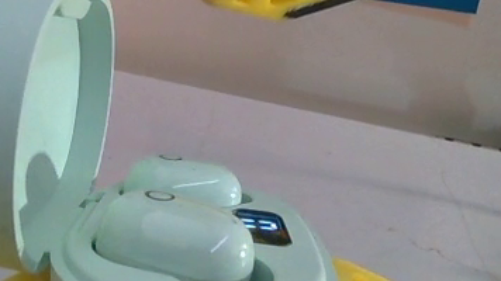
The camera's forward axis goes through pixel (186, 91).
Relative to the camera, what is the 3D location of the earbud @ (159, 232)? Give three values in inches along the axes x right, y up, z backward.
-0.1, -0.7, -2.7
